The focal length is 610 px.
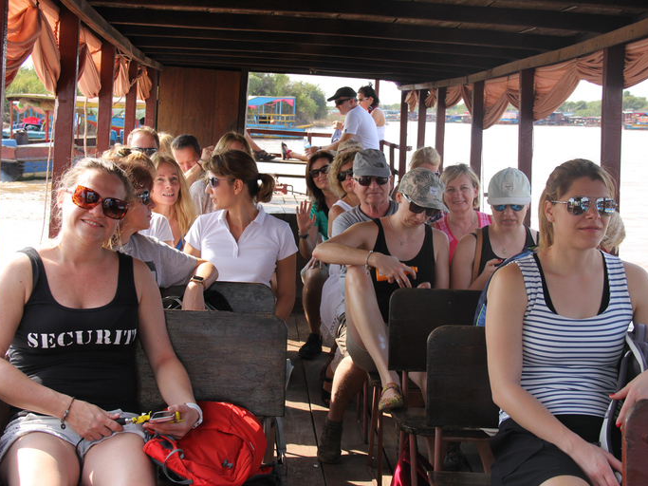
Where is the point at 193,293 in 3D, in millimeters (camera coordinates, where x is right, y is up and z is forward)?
(-543, -210, 2497)

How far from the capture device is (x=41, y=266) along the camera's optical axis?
78.7 inches

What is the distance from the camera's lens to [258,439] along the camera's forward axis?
201cm

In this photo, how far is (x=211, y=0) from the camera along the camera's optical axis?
15.8 ft

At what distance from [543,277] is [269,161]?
10.1m

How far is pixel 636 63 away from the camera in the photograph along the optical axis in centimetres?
470

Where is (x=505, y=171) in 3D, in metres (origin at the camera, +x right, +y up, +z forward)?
(0.97, 0.38, 3.27)

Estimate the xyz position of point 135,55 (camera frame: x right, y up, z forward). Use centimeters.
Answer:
(-245, 243, 781)

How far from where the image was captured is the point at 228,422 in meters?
2.04

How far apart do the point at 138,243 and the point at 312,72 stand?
24.5 feet

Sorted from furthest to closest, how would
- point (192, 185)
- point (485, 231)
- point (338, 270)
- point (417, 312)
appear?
point (192, 185) > point (338, 270) > point (485, 231) > point (417, 312)

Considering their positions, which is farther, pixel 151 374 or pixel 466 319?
pixel 466 319

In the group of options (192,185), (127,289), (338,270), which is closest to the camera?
(127,289)

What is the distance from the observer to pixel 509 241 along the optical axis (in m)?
3.17

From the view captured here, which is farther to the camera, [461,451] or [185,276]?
[461,451]

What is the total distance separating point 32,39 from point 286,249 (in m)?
2.34

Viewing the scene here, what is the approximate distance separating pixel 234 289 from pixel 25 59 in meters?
2.70

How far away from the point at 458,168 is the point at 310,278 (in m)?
1.41

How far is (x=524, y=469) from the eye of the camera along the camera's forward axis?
72.9 inches

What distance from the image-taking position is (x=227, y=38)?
6850mm

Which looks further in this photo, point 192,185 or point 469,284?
point 192,185

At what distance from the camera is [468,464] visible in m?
3.11

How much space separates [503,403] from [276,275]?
1874mm
